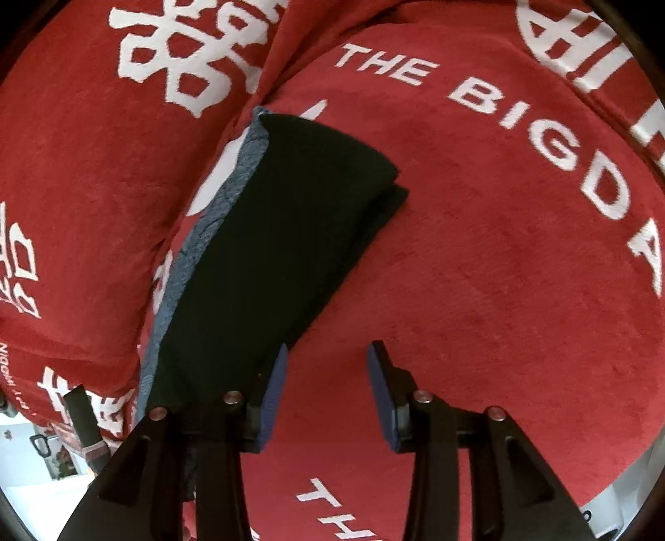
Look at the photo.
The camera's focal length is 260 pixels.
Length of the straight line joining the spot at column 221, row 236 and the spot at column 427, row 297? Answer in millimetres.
approx. 163 mm
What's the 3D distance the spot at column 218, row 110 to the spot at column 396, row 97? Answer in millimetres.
approx. 174 mm
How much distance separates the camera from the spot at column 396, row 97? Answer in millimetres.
approx. 139 mm
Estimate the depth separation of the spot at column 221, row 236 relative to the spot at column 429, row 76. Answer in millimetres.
approx. 70 mm
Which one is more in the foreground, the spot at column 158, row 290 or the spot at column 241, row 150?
the spot at column 241, row 150
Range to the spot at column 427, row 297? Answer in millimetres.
approx. 124 mm
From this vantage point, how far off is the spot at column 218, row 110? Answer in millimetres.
approx. 199 mm
